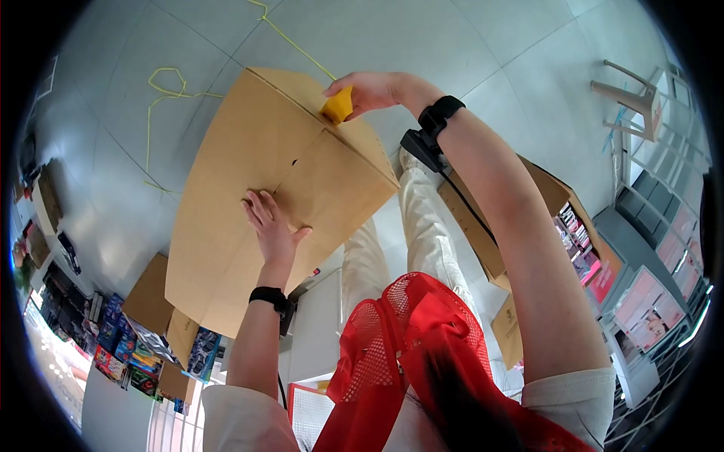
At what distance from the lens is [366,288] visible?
60.6 cm

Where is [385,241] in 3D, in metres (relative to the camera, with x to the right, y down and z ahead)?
(0.127, 0.099, 1.412)

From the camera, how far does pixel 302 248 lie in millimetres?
489

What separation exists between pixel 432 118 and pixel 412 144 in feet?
0.194

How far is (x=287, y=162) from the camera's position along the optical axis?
374 mm

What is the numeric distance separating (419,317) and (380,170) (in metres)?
0.256

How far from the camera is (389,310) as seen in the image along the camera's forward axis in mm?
415

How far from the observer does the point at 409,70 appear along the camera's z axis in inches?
29.45

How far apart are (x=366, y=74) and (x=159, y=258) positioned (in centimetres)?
157.4

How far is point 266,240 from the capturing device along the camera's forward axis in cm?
39.2

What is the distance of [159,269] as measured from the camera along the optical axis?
1077 millimetres

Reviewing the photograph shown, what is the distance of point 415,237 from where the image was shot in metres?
0.672

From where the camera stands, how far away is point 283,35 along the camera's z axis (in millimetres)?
599

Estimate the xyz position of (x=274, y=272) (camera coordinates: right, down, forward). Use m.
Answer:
(-0.148, 0.078, 0.359)

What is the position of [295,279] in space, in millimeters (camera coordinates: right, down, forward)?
(-164, 129, 524)
